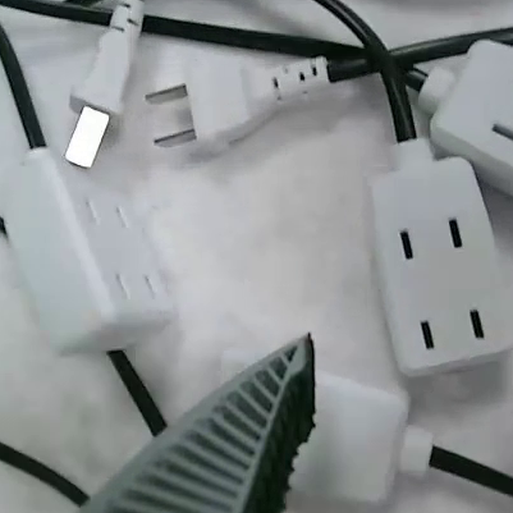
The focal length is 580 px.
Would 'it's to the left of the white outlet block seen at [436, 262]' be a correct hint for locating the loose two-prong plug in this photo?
yes
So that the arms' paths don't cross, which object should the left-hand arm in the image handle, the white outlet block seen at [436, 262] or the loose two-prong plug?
the loose two-prong plug
